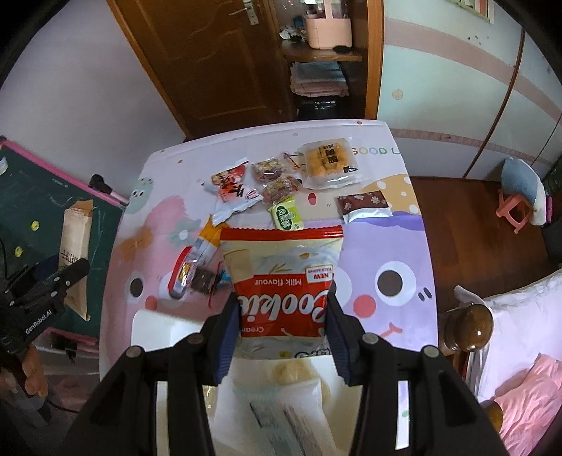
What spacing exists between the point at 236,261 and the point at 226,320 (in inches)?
1.34

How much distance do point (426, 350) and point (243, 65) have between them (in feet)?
4.826

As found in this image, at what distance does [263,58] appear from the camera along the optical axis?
0.928m

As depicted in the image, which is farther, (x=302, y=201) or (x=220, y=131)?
(x=220, y=131)

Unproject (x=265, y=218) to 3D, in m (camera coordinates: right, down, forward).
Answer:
(-0.027, -0.039, 0.359)

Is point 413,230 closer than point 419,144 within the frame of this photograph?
Yes

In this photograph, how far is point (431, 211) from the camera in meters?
0.995

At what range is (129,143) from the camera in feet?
3.035

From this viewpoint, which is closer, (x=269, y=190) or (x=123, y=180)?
(x=269, y=190)

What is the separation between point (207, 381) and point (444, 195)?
4.704 feet

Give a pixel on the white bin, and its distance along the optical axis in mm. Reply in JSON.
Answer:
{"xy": [155, 330], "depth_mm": 267}

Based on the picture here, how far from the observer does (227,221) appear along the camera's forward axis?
370 mm

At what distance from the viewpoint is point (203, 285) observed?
0.308 metres

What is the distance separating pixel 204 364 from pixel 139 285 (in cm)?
38.9

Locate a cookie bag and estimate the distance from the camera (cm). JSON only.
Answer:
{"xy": [283, 281], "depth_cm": 10.9}

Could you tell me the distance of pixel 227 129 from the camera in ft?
4.833

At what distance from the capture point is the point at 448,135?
2.435ft

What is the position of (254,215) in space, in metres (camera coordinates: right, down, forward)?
(-0.047, -0.045, 0.365)

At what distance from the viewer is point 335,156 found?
0.329m
